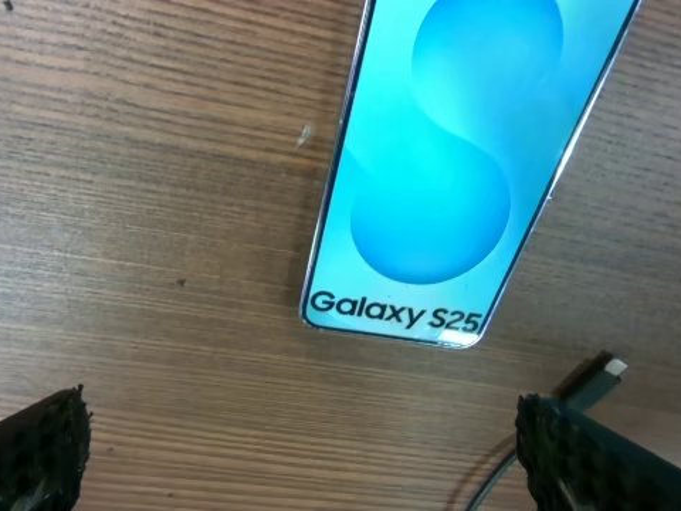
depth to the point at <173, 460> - 211 mm
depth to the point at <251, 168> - 145 mm
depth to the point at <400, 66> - 127 mm
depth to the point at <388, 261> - 158 mm
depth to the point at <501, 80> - 131 mm
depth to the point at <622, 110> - 149 mm
